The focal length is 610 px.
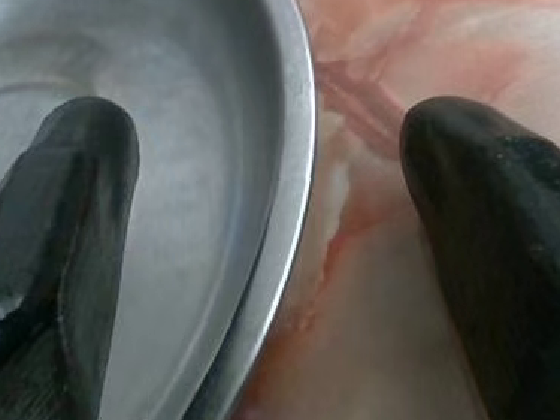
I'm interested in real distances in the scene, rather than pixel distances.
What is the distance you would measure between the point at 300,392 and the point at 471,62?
7.1cm

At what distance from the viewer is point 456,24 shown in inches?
4.93

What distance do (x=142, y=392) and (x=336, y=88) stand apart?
0.233 ft

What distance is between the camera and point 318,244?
0.359 feet

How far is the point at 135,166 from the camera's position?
101 mm

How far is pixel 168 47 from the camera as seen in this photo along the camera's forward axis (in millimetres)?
148

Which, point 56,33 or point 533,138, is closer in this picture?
point 533,138

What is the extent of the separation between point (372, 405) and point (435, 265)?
0.023 meters

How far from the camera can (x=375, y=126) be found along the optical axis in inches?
4.73

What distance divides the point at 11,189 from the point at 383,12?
0.094 metres

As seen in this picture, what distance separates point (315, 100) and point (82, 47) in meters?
0.088

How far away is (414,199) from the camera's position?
0.102 metres

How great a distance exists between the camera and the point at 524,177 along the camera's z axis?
0.072m

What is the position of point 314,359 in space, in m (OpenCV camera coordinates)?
(0.005, 0.024, 0.100)

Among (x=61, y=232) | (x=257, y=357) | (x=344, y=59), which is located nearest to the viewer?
(x=61, y=232)

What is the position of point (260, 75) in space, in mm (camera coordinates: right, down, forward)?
(-4, -28, 121)

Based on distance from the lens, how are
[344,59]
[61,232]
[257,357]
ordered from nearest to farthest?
[61,232]
[257,357]
[344,59]

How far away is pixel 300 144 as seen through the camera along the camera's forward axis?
9.7 cm

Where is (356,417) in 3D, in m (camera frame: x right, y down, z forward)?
(0.011, 0.031, 0.094)

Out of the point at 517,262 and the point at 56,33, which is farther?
the point at 56,33

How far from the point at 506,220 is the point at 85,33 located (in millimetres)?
131

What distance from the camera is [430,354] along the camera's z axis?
3.66 inches
